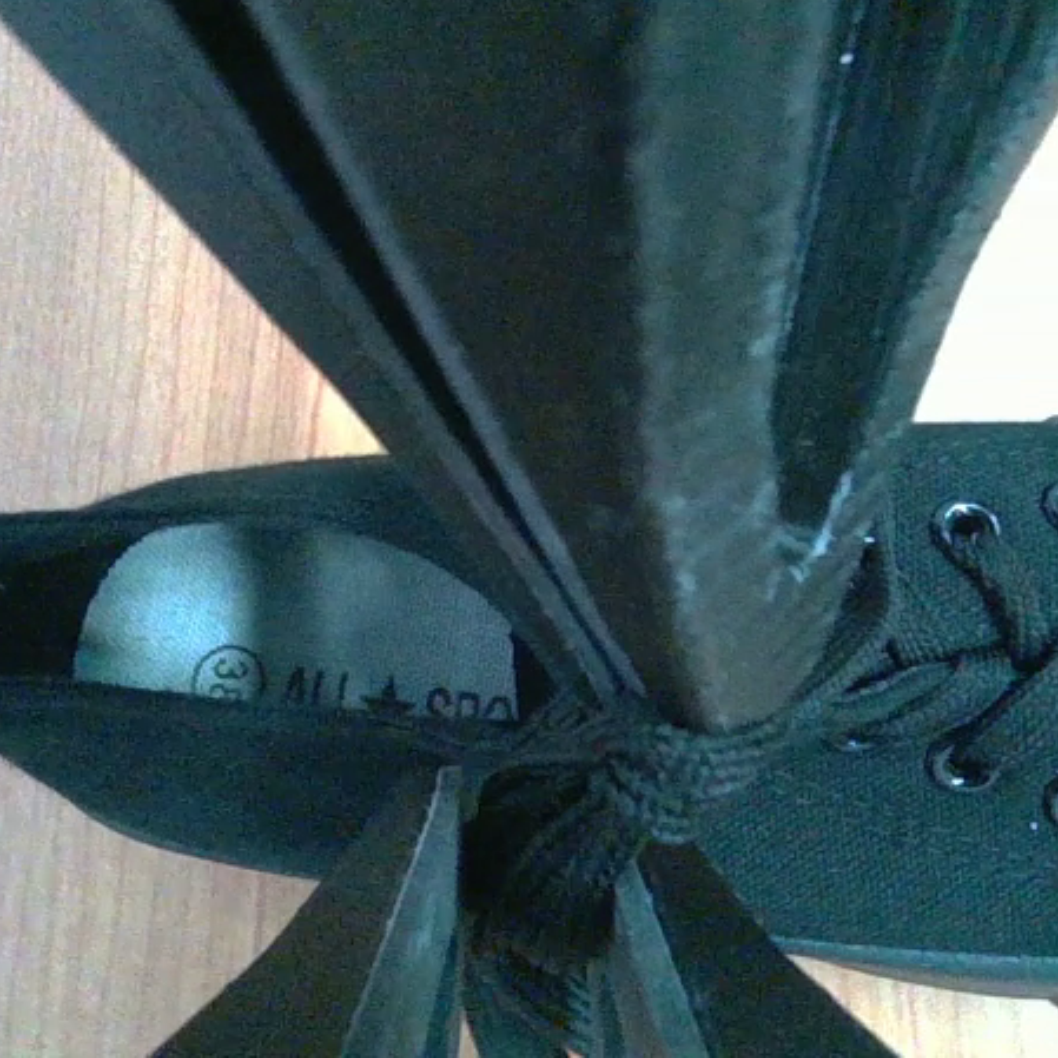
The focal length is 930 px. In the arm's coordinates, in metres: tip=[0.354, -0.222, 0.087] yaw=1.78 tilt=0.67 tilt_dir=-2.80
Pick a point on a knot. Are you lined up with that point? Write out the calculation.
Knot: pixel (594, 785)
Spot straight below the gripper: (528, 829)
Error right in the picture ≈ 0.007 m
Error up in the picture ≈ 0.006 m
Picture right, in the arm's axes = (cos(yaw), sin(yaw)) = (cos(1.78), sin(1.78)) = (-0.208, 0.978)
Picture up, in the arm's axes = (-sin(yaw), cos(yaw)) = (-0.978, -0.208)
Move = error right × picture right + error up × picture up = 0.007 × (-0.208, 0.978) + 0.006 × (-0.978, -0.208) = (-0.007, 0.006) m
New position = tip + move = (0.354, -0.222) + (-0.007, 0.006) = (0.347, -0.216) m
Length of the move = √((-0.007)² + 0.006²) = 0.009 m
Lined up (within 0.02 m)? 0.009 < 0.02, so yes
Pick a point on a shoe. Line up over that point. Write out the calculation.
Shoe: pixel (1026, 809)
Spot straight below the gripper: (528, 829)
Error right in the picture ≈ 0.064 m
Error up in the picture ≈ -0.001 m
Picture right, in the arm's axes = (cos(yaw), sin(yaw)) = (cos(1.78), sin(1.78)) = (-0.208, 0.978)
Picture up, in the arm's axes = (-sin(yaw), cos(yaw)) = (-0.978, -0.208)
Move = error right × picture right + error up × picture up = 0.064 × (-0.208, 0.978) + (-0.001) × (-0.978, -0.208) = (-0.012, 0.063) m
New position = tip + move = (0.354, -0.222) + (-0.012, 0.063) = (0.342, -0.159) m
Length of the move = √((-0.012)² + 0.063²) = 0.064 m
Already lined up (within 0.02 m)? 0.064 ≥ 0.02, so no
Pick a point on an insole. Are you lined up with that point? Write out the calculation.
Insole: pixel (225, 611)
Spot straight below the gripper: (528, 829)
Error right in the picture ≈ -0.059 m
Error up in the picture ≈ 0.029 m
Picture right, in the arm's axes = (cos(yaw), sin(yaw)) = (cos(1.78), sin(1.78)) = (-0.208, 0.978)
Picture up, in the arm's axes = (-sin(yaw), cos(yaw)) = (-0.978, -0.208)
Move = error right × picture right + error up × picture up = -0.059 × (-0.208, 0.978) + 0.029 × (-0.978, -0.208) = (-0.016, -0.064) m
New position = tip + move = (0.354, -0.222) + (-0.016, -0.064) = (0.338, -0.286) m
Length of the move = √((-0.016)² + (-0.064)²) = 0.066 m
Lined up (within 0.02 m)? 0.066 ≥ 0.02, so no
